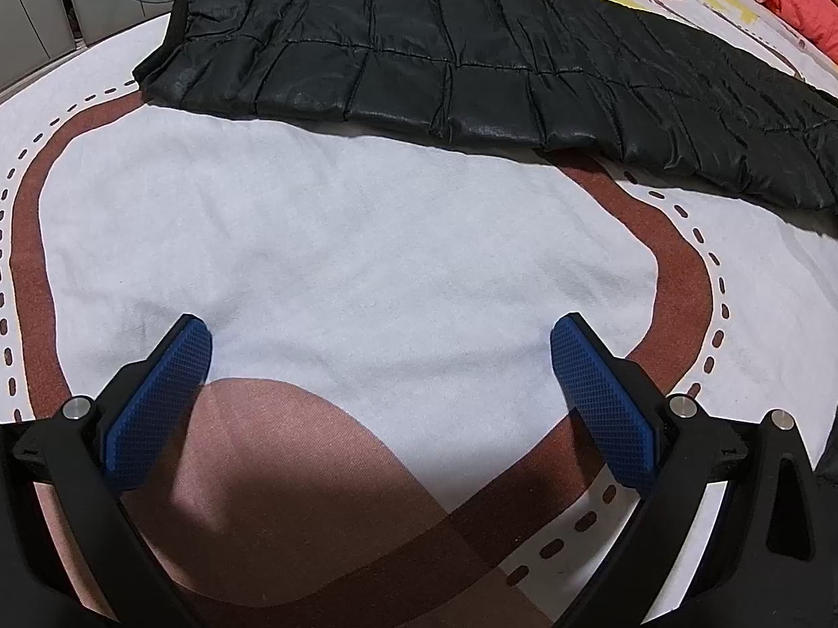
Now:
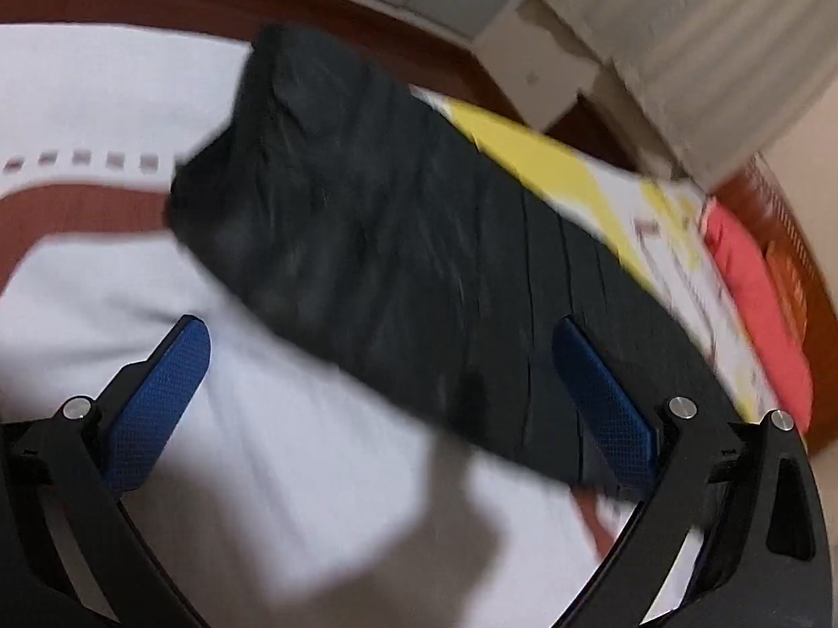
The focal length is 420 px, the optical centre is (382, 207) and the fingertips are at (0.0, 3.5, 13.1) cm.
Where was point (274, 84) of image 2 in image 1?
[189, 8]
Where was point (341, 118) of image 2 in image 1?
[242, 0]
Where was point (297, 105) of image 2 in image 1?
[206, 9]
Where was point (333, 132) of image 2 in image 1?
[234, 9]
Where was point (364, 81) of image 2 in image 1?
out of view
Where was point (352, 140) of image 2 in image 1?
[256, 8]
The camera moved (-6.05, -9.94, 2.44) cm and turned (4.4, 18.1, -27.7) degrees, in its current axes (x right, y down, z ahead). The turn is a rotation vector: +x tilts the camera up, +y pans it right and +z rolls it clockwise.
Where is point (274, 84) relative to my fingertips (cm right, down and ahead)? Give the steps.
Same point in image 1: (189, 8)
Lens distortion: too large to triangulate
Depth ≈ 14.0 cm
Right of the camera ≈ -3.8 cm
Down from the camera ≈ -4.3 cm
From the fingertips = (right, down, depth) − fingertips = (-3.8, -4.3, 14.0) − (0.0, 3.5, 13.1) = (-3.8, -7.8, 0.9) cm
Between the fingers? no
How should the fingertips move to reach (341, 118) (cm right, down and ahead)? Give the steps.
Same point in image 1: (242, 0)
Lens distortion: too large to triangulate
Depth ≈ 15.3 cm
Right of the camera = (x − centre x) × depth / focal length = (341 − 382) × 15.3 / 420 = -1.5 cm
Down from the camera = (y − centre y) × depth / focal length = (118 − 207) × 15.3 / 420 = -3.2 cm
From the fingertips = (right, down, depth) − fingertips = (-1.5, -3.2, 15.3) − (0.0, 3.5, 13.1) = (-1.5, -6.7, 2.2) cm
Between the fingers? no
